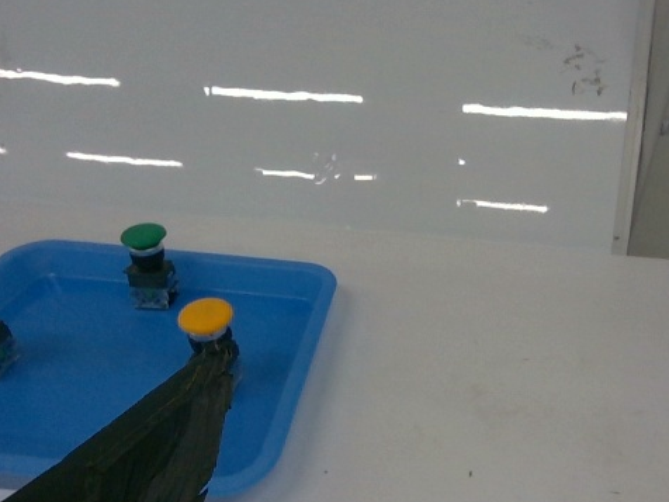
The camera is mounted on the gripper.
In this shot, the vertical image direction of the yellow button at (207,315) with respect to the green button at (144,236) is down.
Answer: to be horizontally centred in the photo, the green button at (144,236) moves right.
